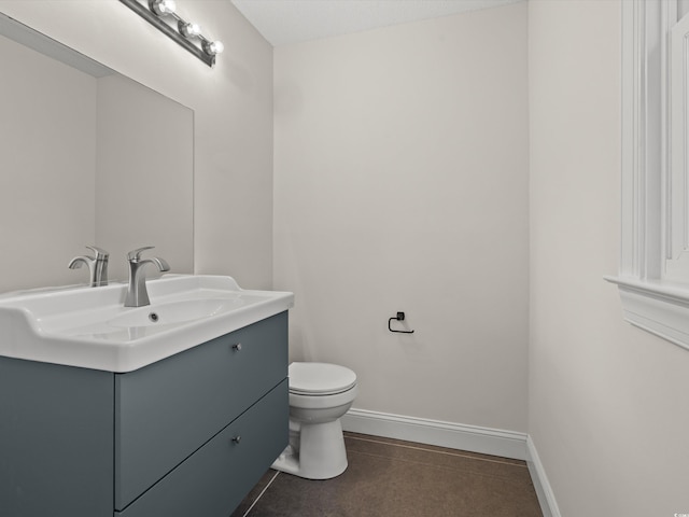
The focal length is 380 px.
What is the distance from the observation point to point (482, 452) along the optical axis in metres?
2.11

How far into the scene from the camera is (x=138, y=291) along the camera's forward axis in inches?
54.1

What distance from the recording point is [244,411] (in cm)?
132

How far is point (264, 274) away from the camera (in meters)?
2.39

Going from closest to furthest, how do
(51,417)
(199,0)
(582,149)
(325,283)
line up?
(51,417)
(582,149)
(199,0)
(325,283)

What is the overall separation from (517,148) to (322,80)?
1242 mm

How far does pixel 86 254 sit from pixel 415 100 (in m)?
1.82

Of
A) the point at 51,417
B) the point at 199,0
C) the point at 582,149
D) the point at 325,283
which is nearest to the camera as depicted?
the point at 51,417

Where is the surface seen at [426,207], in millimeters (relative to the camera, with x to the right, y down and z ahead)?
(479, -297, 2188)

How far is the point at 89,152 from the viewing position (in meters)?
1.36

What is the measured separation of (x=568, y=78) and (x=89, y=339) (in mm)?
1650

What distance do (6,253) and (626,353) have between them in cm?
171

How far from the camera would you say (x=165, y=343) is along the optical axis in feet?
3.05

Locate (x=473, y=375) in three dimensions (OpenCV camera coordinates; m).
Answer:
(0.73, 0.66, 2.14)

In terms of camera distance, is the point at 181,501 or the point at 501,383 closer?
the point at 181,501

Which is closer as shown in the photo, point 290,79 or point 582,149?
point 582,149

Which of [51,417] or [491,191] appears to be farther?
[491,191]

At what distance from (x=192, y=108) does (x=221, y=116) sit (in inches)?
8.2

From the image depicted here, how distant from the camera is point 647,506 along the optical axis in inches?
30.7

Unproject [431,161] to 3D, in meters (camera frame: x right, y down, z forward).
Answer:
(0.50, -0.56, 2.17)

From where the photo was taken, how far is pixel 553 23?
4.94ft

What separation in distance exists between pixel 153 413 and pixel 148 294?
0.68 meters

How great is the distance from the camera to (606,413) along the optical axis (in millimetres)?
999
